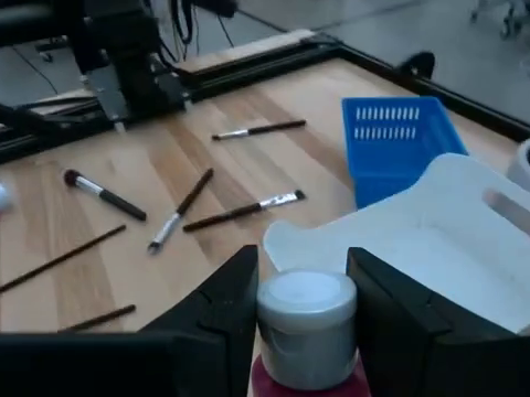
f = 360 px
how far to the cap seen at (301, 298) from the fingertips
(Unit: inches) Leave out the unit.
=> 1.0
